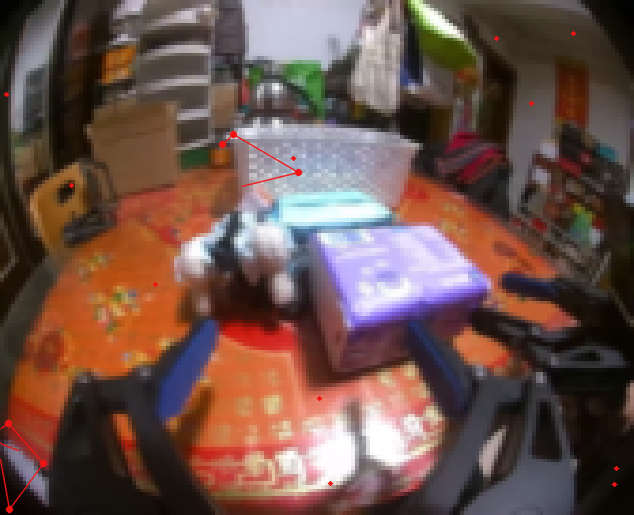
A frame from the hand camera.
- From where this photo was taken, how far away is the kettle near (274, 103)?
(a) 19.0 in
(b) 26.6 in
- a
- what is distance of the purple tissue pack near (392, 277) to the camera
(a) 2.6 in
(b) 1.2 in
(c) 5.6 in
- c
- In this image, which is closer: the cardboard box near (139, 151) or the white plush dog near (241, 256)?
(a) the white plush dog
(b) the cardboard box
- a
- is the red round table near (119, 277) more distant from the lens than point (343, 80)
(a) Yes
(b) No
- b
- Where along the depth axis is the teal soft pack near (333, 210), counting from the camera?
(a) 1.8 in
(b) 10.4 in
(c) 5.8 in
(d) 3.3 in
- b
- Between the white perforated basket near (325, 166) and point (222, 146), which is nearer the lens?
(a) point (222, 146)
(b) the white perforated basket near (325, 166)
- b
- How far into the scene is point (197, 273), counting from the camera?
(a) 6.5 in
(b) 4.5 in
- a
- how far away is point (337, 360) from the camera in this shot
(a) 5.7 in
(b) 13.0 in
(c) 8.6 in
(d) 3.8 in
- a
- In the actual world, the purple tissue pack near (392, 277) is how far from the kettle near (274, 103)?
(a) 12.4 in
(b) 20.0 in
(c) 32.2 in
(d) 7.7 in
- b
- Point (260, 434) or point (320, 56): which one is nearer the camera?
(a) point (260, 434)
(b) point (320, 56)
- a
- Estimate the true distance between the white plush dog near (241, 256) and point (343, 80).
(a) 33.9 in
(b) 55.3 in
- b
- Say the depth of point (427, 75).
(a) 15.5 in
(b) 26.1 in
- b
